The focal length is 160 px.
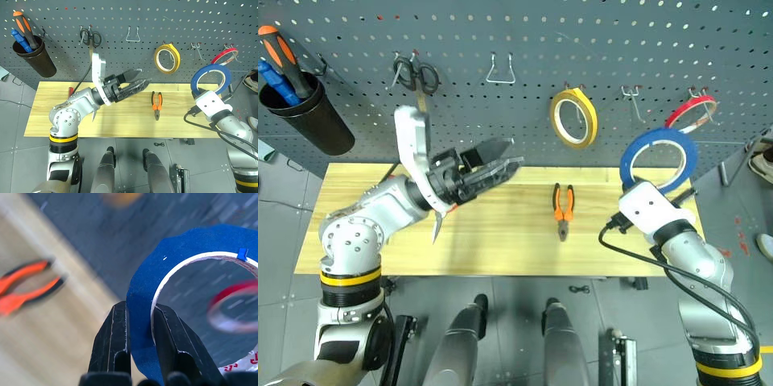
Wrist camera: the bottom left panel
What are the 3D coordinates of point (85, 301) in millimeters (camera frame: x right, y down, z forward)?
(-77, 23, 297)

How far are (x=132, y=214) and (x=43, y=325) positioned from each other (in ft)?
0.690

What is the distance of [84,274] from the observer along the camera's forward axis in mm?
305

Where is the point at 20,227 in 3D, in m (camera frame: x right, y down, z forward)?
(-0.180, -0.105, 0.266)

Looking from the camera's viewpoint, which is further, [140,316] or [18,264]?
[18,264]

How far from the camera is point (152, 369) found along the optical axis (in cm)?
9.5

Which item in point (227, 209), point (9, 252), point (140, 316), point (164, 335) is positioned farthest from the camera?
point (9, 252)

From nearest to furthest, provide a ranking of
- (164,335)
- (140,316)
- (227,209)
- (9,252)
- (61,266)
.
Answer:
(164,335) → (140,316) → (227,209) → (9,252) → (61,266)

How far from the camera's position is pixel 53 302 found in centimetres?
25.6

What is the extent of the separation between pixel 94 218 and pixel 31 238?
0.117 metres

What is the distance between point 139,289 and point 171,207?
17.2 centimetres

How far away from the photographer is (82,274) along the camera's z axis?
0.996 ft

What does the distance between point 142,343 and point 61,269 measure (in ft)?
0.782

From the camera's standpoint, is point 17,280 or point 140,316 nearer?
point 140,316

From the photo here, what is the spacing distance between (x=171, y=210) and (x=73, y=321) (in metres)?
0.228

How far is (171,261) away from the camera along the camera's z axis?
95 mm

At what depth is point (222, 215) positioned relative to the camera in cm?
20.2

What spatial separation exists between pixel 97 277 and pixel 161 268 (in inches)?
9.11

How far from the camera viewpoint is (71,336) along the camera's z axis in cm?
25.7

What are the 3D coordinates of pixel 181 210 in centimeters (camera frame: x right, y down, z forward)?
(7.3, -10.7, 21.2)

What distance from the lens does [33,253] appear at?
263 mm

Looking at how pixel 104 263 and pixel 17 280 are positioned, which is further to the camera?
pixel 104 263

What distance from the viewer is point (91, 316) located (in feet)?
0.968
